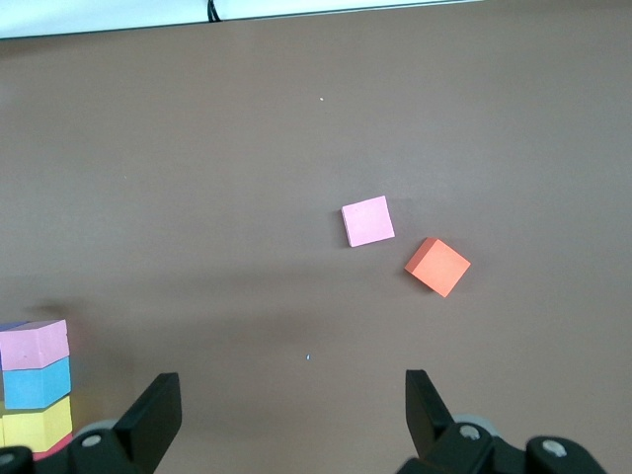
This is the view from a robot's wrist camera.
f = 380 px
Query: Judging by the image, how wide do you think the orange block at (435, 264) is? A rough figure will do. Write numbers in words.
Result: Seven centimetres
